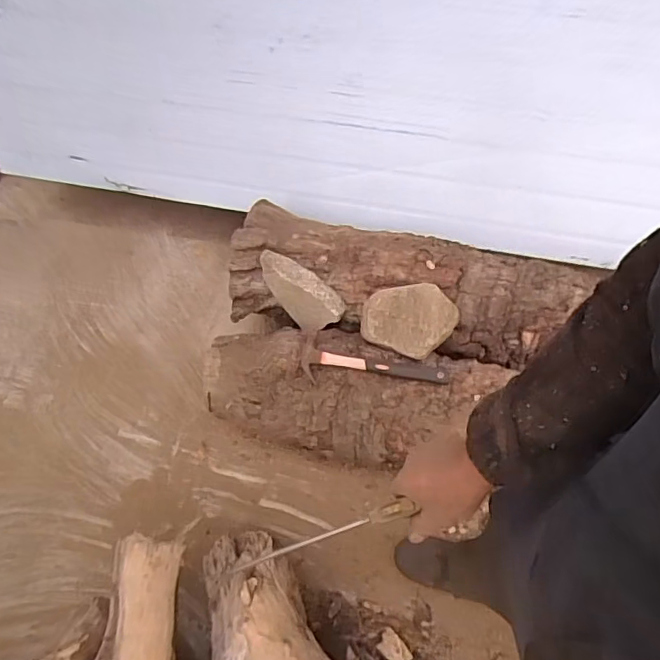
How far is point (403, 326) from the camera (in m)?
1.164
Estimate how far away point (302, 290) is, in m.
1.248
